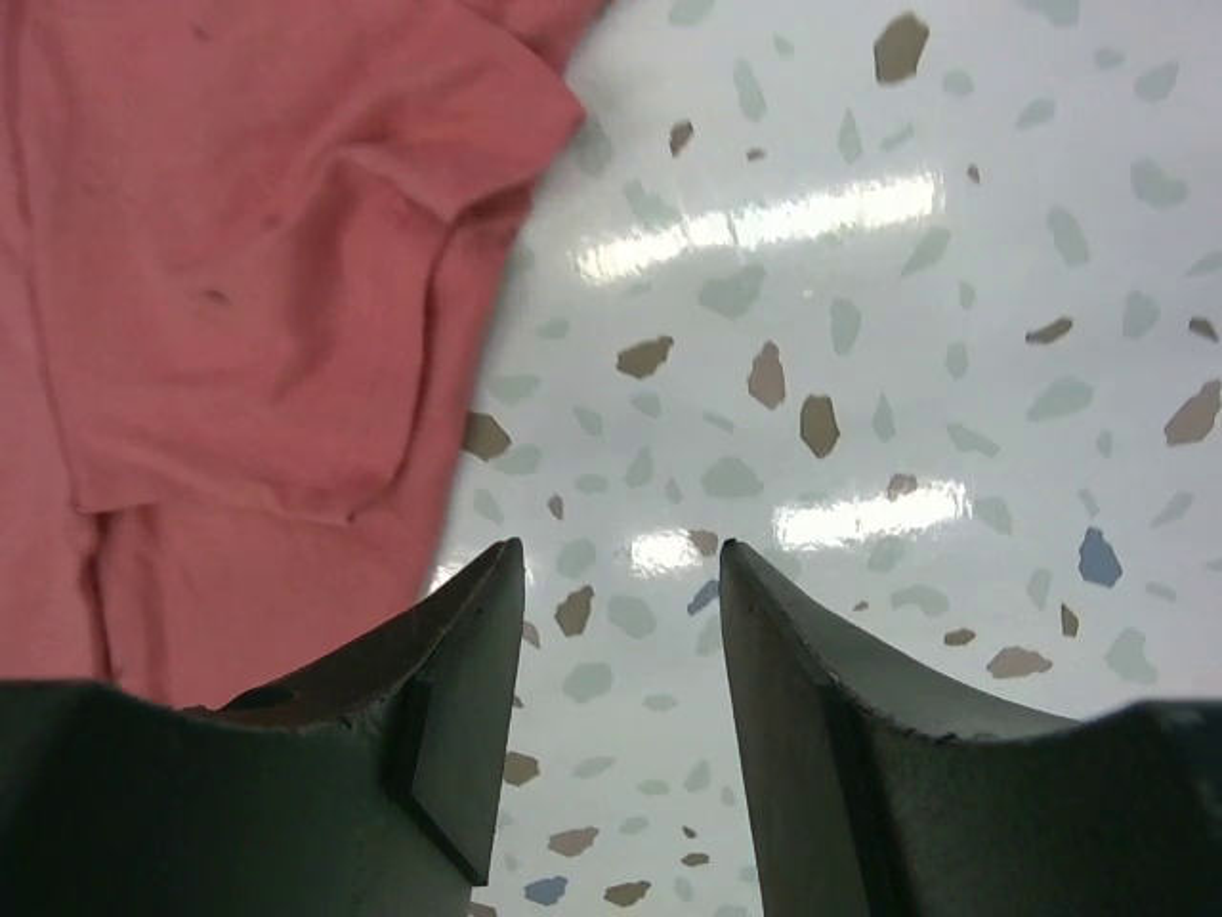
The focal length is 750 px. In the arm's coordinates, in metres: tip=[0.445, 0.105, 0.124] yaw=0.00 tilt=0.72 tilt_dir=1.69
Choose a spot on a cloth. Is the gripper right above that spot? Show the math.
Cloth: at (264, 205)
Where the gripper would land: (654, 474)
Error right in the picture ≈ -0.126 m
Error up in the picture ≈ 0.087 m
Picture right, in the arm's axes = (cos(yaw), sin(yaw)) = (cos(0.00), sin(0.00)) = (1.000, 0.000)
Picture up, in the arm's axes = (-sin(yaw), cos(yaw)) = (0.000, 1.000)
Move = error right × picture right + error up × picture up = -0.126 × (1.000, 0.000) + 0.087 × (0.000, 1.000) = (-0.126, 0.087) m
New position = tip + move = (0.445, 0.105) + (-0.126, 0.087) = (0.319, 0.192) m
Length of the move = √((-0.126)² + 0.087²) = 0.153 m
Lined up (within 0.02 m)? 0.153 ≥ 0.02, so no
